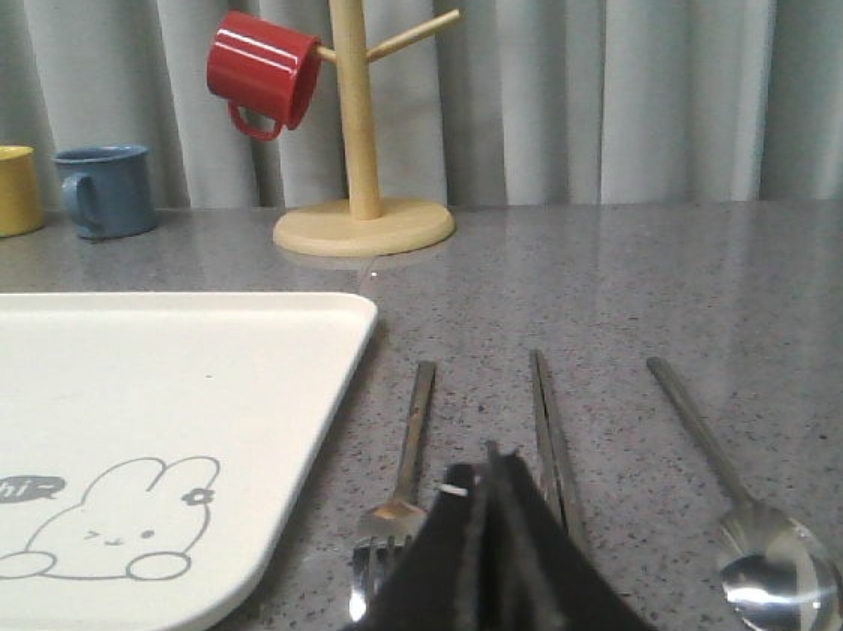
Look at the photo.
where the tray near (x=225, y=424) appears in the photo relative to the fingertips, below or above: Above
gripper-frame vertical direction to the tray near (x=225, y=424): Down
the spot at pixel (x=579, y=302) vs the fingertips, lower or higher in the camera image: Higher
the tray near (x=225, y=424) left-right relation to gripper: Left
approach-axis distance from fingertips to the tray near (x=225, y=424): 7.6 in
